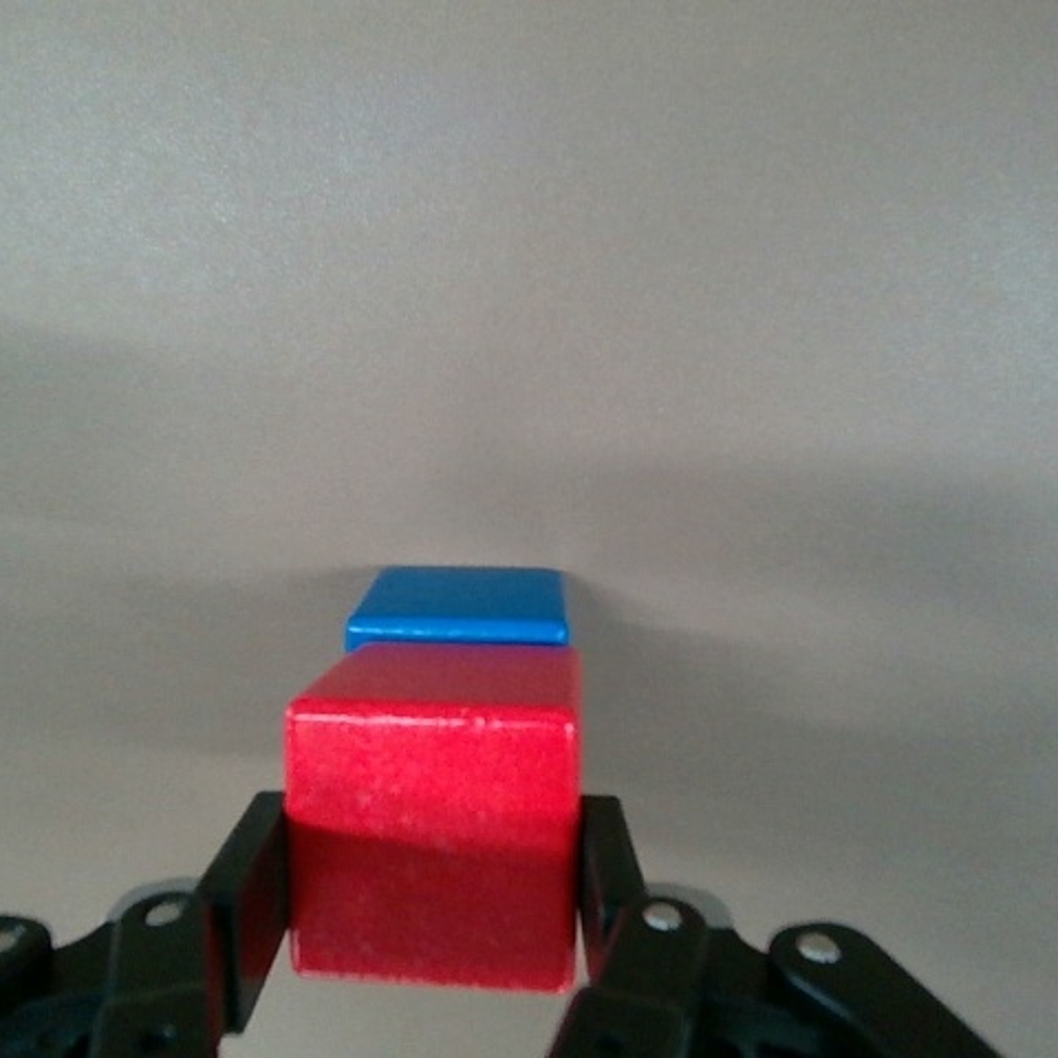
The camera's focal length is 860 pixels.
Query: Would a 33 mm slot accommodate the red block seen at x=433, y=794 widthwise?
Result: No.
